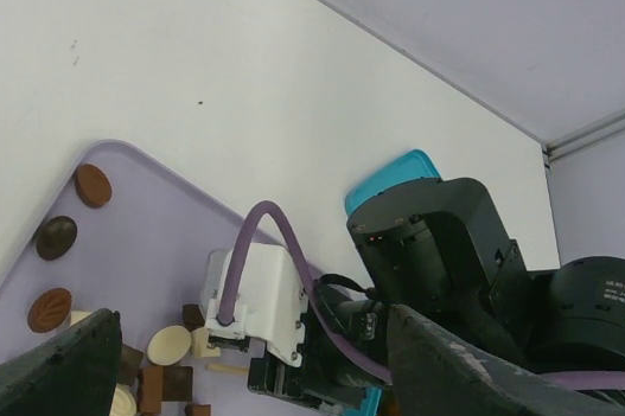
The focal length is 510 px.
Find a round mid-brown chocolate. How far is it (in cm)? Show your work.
Pixel: (93, 184)
Endpoints: (81, 164), (102, 205)
Apparent size = √((102 − 81)² + (205 − 164)²) = 46 px
Actual size ≈ 3.6 cm
Depth = focal length × actual size ÷ apparent size = 510 × 3.6 ÷ 46 = 39.9 cm
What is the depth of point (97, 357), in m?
0.125
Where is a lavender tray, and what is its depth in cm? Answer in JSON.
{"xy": [131, 270], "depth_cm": 41.7}
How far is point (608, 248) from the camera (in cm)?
83.9
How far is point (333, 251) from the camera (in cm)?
55.1
